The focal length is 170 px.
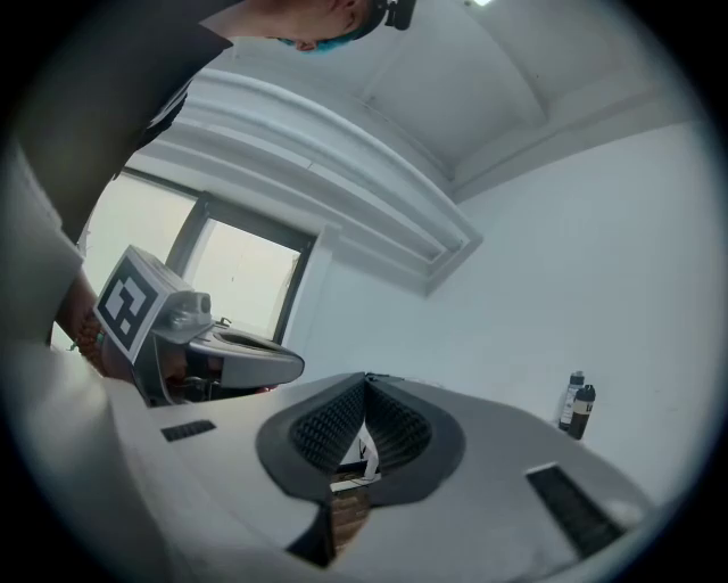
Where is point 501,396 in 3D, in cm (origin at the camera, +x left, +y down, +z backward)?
(-77.4, 62.2, -72.8)

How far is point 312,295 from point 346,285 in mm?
274

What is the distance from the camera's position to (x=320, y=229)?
1.200 meters

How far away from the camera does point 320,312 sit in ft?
3.621

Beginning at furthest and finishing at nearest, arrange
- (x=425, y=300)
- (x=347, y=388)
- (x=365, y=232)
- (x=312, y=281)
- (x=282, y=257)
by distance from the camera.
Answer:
(x=425, y=300)
(x=365, y=232)
(x=282, y=257)
(x=312, y=281)
(x=347, y=388)

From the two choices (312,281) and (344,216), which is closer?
(312,281)

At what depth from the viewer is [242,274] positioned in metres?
1.052

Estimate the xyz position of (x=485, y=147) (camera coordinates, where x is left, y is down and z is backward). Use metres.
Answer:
(-1.363, -1.601, -1.380)

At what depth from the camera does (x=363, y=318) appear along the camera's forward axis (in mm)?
1238

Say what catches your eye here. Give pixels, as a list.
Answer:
- wall (637, 308)

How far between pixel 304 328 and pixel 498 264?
1.353m

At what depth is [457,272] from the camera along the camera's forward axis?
1.310 metres

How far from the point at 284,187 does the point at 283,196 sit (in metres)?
0.061

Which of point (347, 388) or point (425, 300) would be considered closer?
point (347, 388)

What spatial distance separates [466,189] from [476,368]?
170.2cm

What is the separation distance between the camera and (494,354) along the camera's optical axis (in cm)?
86.5

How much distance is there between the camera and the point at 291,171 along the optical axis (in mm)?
974

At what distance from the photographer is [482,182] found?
1.355 meters
